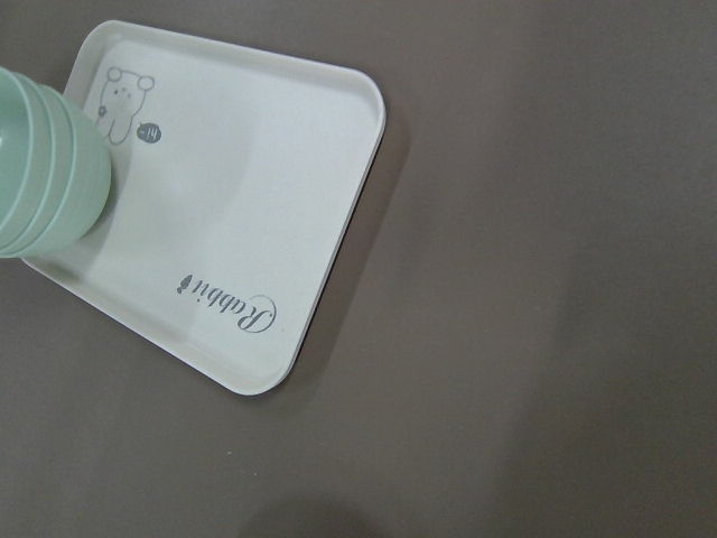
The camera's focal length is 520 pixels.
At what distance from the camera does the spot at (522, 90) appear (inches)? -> I'd estimate 11.6 inches.
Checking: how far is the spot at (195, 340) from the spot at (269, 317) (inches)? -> About 2.5 inches, straight-line.
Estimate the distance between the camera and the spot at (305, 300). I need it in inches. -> The camera is 13.1 inches from the spot at (305, 300).
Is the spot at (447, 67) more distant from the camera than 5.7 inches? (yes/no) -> Yes
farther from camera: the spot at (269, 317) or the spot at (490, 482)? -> The more distant is the spot at (269, 317).
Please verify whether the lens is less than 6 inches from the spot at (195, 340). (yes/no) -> No
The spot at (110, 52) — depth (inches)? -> Roughly 17.7 inches.
